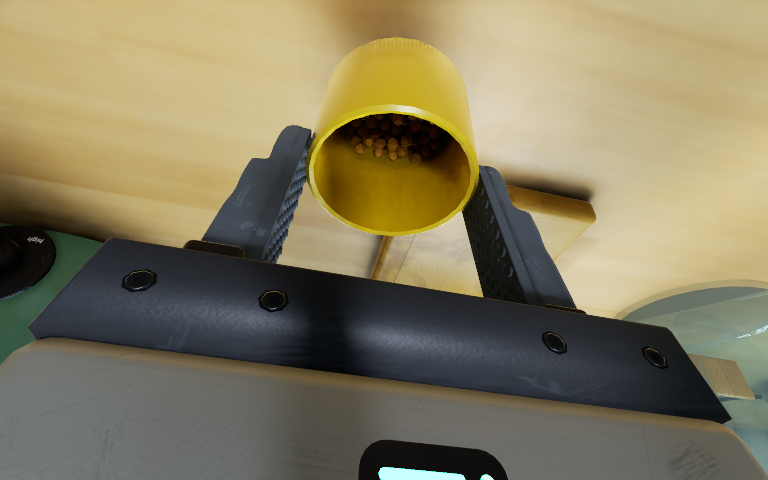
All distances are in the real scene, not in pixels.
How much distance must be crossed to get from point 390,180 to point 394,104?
71 millimetres

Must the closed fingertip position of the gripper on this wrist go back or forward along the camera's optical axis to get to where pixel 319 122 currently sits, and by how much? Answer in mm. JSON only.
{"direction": "back", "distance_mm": 18}

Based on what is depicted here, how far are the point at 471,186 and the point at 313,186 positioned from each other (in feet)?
0.201

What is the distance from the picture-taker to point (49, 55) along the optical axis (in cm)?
20.2

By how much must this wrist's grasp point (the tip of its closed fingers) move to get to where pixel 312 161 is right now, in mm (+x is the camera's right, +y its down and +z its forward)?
(-29, 1, -16)

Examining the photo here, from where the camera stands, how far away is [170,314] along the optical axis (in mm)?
54

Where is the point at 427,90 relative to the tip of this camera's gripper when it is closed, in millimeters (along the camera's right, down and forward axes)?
(12, -21, -26)

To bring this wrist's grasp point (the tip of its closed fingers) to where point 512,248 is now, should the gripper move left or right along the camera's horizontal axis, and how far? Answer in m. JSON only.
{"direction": "right", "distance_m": 0.036}

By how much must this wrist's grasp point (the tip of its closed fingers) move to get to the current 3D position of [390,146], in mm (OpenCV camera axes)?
(0, -16, 28)

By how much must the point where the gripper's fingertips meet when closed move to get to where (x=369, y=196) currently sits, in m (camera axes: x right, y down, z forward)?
(-0.010, 0.009, 0.025)

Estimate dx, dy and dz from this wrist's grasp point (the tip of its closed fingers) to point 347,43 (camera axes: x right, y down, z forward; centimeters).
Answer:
(-2.2, -7.2, 3.8)

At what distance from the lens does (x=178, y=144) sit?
0.807 ft

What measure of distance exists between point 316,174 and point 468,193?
0.060 m

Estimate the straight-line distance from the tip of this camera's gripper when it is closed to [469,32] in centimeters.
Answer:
8.9

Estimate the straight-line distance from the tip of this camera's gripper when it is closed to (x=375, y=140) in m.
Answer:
0.043

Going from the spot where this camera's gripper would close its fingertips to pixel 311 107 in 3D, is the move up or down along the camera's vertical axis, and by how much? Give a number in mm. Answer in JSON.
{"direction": "up", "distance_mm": 50}

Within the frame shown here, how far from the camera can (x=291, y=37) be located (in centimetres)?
18.7

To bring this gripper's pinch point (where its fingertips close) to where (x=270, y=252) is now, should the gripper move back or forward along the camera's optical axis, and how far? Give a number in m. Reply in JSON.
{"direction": "back", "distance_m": 0.056}

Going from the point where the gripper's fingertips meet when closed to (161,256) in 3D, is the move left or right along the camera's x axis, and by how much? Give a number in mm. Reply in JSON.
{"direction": "left", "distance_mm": 41}

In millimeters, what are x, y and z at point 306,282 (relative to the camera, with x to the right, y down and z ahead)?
(-14, 8, 64)
